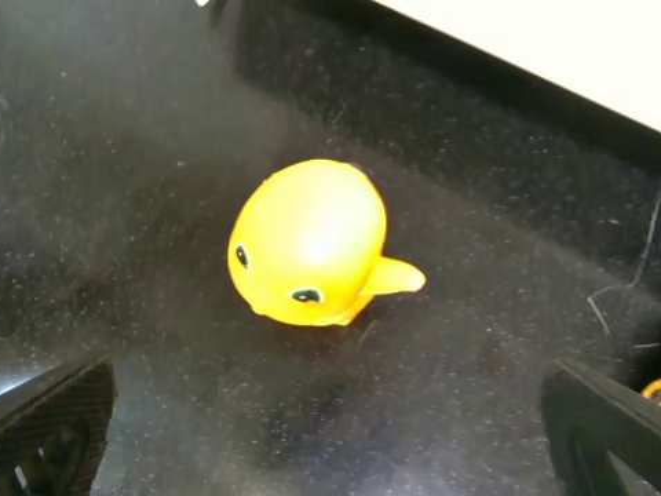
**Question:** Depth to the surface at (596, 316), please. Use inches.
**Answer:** 11.4

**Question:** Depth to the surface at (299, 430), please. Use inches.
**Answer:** 10.3

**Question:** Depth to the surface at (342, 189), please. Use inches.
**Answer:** 6.8

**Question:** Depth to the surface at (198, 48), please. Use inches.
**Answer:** 14.4

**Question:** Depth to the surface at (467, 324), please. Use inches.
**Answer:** 11.3

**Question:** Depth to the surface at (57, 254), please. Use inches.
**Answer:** 11.7

